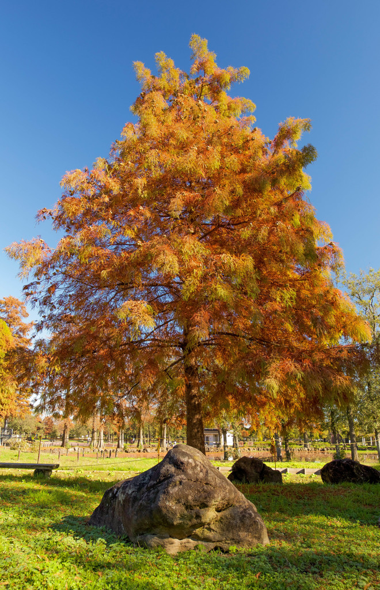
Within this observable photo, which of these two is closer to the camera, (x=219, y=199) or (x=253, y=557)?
(x=253, y=557)

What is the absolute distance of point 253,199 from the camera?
26.4 feet

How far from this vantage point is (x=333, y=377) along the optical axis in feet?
19.4

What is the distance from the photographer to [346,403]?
6250 millimetres

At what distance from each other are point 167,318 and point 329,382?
12.3 ft

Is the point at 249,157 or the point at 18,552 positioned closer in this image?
the point at 18,552

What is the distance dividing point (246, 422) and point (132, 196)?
20.2 ft

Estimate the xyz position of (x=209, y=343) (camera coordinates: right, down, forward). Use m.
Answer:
(0.44, 1.10, 8.26)

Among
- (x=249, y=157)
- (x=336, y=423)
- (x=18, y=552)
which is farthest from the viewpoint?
(x=336, y=423)

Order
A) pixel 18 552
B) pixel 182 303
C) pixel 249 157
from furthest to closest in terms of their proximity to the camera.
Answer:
pixel 249 157
pixel 182 303
pixel 18 552

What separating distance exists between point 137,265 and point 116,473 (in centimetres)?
870

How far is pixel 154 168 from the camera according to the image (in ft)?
25.7

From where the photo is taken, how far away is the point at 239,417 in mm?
8375

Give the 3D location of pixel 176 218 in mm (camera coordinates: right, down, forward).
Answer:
(-296, -1667, 7977)

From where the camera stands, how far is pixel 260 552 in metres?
4.20

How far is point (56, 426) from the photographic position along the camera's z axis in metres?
55.2

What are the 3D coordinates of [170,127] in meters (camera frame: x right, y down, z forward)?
(-0.47, -3.95, 8.61)

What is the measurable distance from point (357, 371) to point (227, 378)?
2364mm

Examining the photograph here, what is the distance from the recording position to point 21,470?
1286 cm

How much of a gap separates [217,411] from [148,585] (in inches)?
229

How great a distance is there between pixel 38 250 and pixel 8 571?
17.5ft

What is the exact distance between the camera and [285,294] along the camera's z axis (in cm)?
705

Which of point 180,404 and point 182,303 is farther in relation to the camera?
point 180,404
